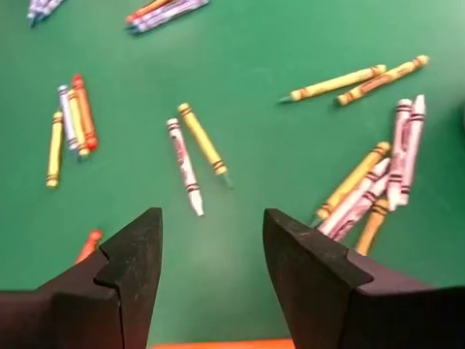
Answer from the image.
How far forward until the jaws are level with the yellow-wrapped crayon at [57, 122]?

21.8 cm

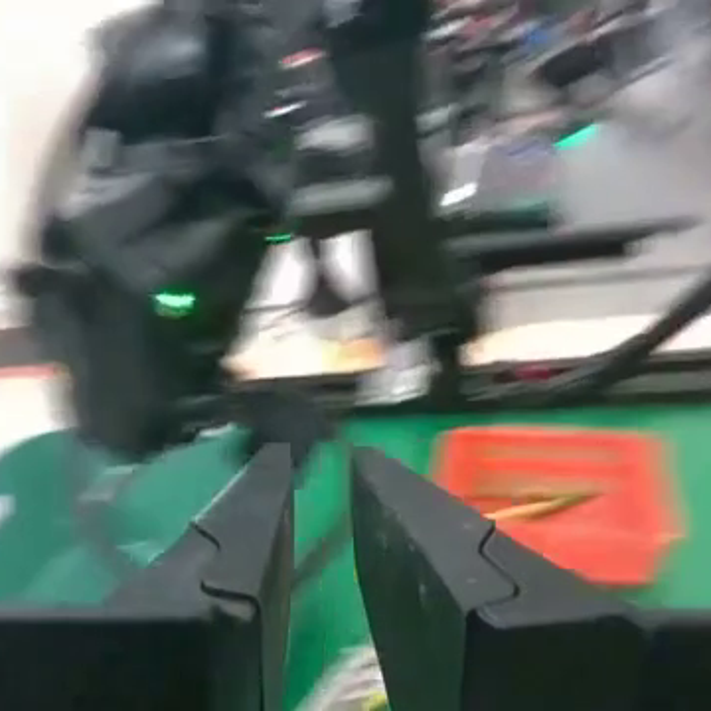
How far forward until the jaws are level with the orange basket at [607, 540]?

26.1 cm

